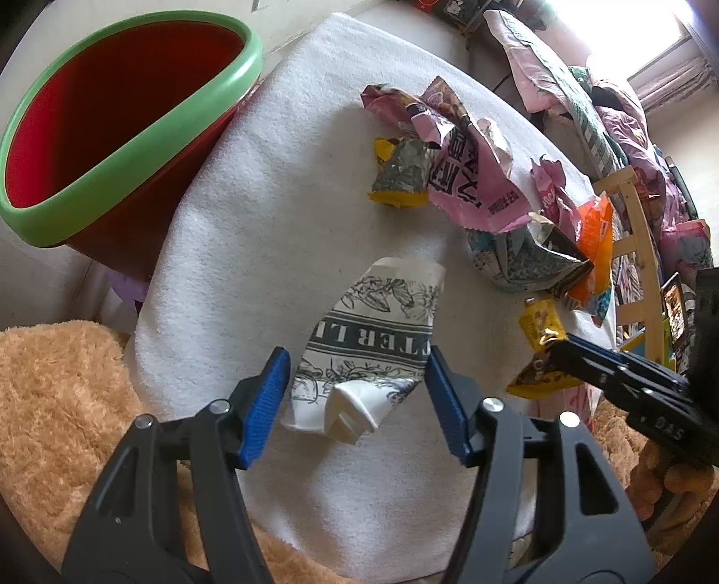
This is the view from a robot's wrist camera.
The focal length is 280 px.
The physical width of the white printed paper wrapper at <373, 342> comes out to 4.8 cm.
